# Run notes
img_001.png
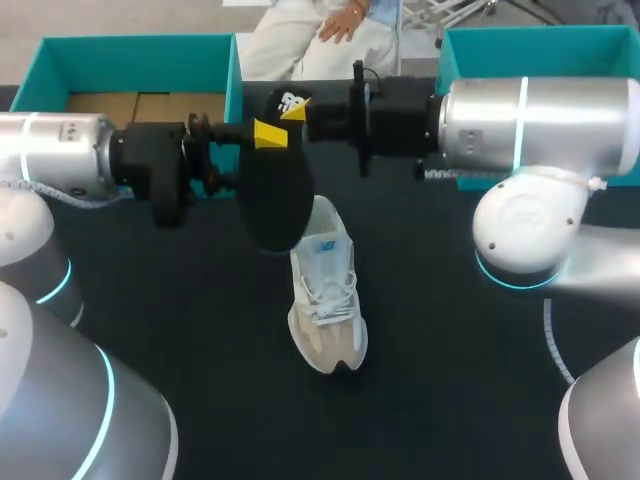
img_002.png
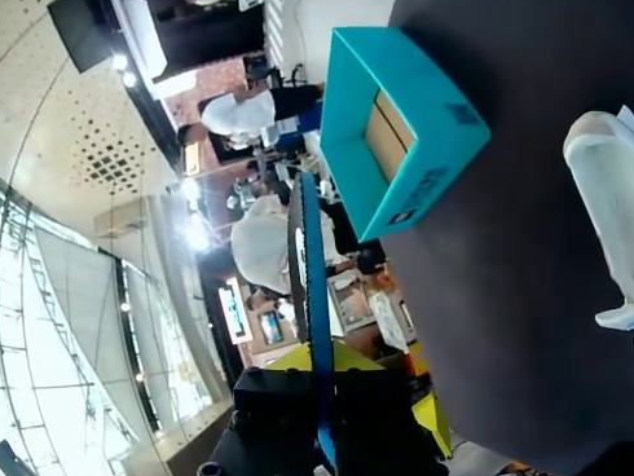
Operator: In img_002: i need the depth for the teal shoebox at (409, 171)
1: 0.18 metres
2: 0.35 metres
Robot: 2: 0.35 metres
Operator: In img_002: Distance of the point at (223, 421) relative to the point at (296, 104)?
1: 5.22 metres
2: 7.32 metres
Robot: 2: 7.32 metres
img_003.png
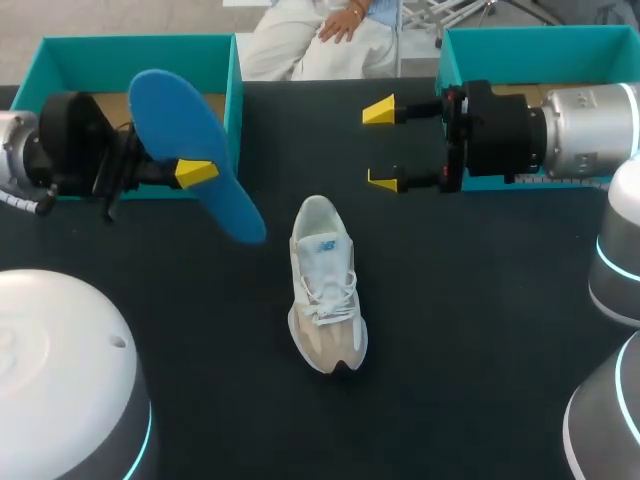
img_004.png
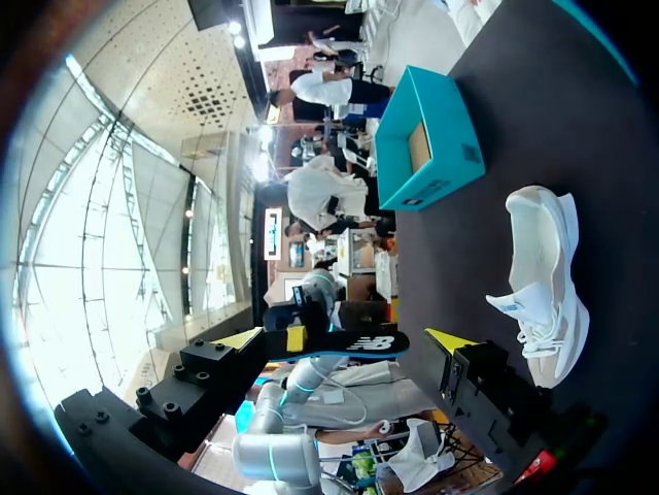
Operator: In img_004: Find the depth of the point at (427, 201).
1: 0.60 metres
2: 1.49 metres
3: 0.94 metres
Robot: 1: 0.60 metres
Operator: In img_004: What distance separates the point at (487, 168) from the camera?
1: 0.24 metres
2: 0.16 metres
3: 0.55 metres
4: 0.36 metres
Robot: 4: 0.36 metres
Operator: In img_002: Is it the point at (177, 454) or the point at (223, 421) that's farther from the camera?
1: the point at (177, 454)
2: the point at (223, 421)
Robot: 2: the point at (223, 421)
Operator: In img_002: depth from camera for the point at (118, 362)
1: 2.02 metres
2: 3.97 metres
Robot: 2: 3.97 metres
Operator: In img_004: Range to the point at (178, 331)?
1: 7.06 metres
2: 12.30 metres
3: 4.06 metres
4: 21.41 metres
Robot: 3: 4.06 metres
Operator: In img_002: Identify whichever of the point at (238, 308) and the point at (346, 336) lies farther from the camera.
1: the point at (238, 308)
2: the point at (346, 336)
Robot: 1: the point at (238, 308)
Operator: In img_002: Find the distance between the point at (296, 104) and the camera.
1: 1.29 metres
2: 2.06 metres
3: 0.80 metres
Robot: 2: 2.06 metres
